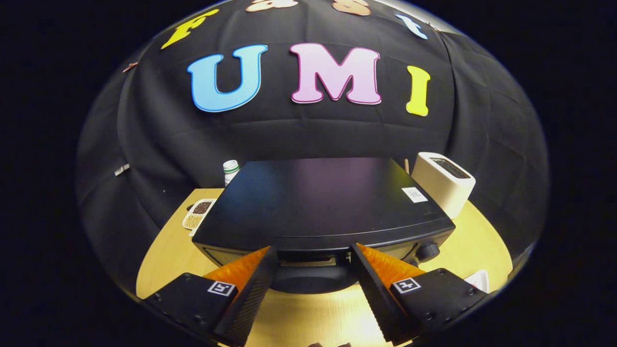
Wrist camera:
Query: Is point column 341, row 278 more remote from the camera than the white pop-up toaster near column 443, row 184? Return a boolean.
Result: false
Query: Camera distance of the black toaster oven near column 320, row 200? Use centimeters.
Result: I'd estimate 19.8 centimeters.
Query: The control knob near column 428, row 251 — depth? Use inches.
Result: Somewhere near 5.4 inches.
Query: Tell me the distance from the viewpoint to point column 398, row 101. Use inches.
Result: Close to 22.6 inches.
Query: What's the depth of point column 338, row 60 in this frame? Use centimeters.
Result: 47.3 centimeters or so.
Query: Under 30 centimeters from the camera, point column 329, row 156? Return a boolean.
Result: false
